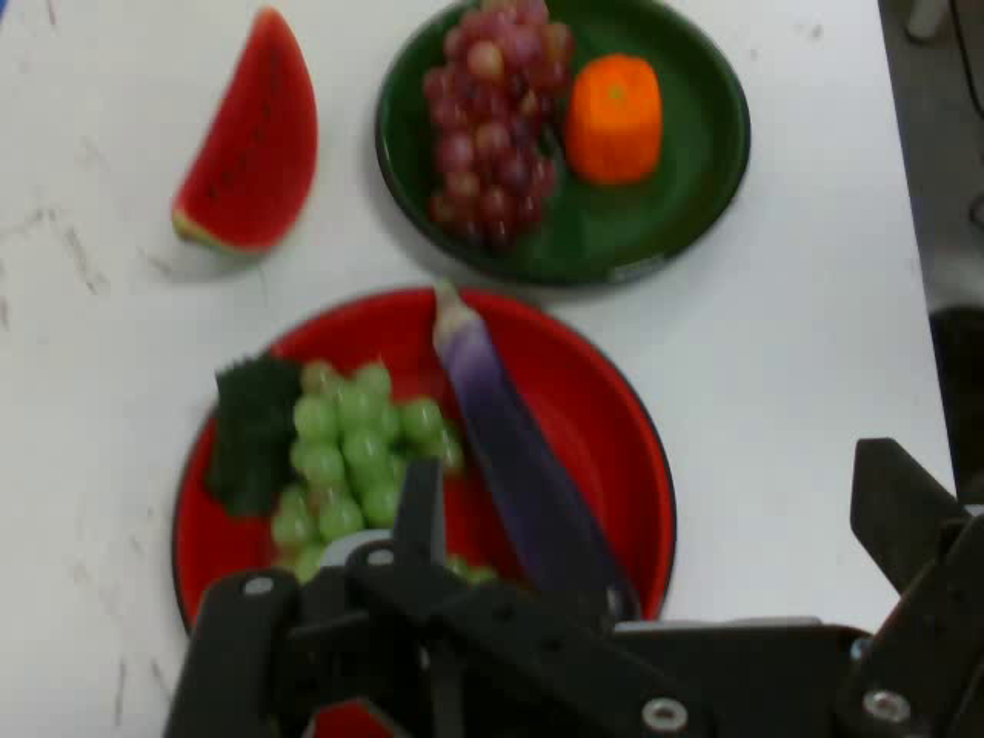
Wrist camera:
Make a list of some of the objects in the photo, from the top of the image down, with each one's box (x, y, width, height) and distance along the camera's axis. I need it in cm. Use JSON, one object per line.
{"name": "green plate", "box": [377, 0, 373, 284], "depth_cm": 55.1}
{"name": "red grape bunch", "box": [423, 0, 150, 249], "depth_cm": 51.9}
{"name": "watermelon slice", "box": [172, 8, 146, 247], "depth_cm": 51.0}
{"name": "orange pumpkin", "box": [564, 54, 99, 130], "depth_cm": 52.8}
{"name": "purple eggplant", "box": [434, 284, 206, 346], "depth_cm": 42.9}
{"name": "red plate", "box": [172, 289, 503, 337], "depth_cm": 48.9}

